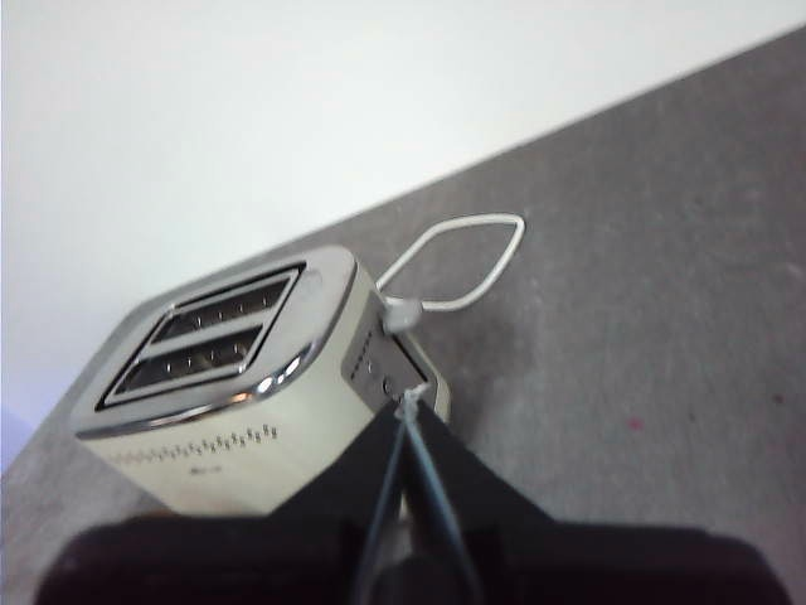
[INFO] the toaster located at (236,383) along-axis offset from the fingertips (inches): 8.1
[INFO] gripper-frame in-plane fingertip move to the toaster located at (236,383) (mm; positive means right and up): (-110, -103)
